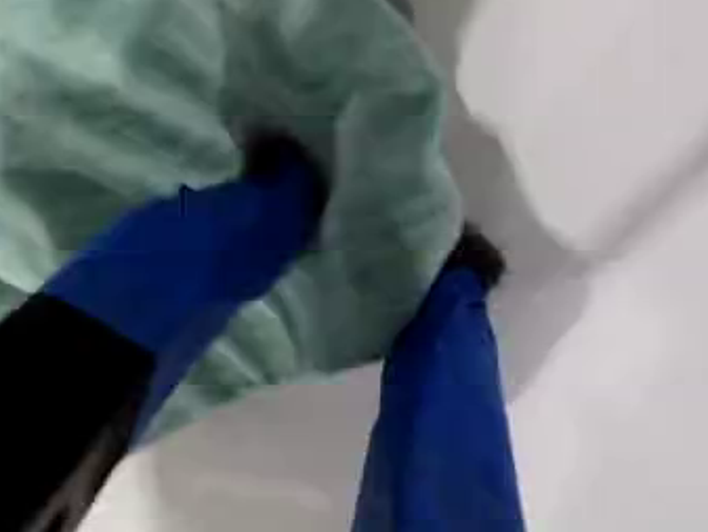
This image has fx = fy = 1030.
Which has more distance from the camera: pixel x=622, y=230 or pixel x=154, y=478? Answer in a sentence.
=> When pixel x=154, y=478 and pixel x=622, y=230 are compared by camera distance, the farther is pixel x=154, y=478.
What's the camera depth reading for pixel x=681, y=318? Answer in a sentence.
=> In camera coordinates, pixel x=681, y=318 has a depth of 16.5cm.
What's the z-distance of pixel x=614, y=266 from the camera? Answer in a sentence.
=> Pixel x=614, y=266 appears at a camera distance of 16.5cm.
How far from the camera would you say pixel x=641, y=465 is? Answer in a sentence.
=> In camera coordinates, pixel x=641, y=465 has a depth of 17.9cm.
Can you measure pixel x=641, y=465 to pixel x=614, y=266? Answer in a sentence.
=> Between pixel x=641, y=465 and pixel x=614, y=266, the distance is 3.9cm.
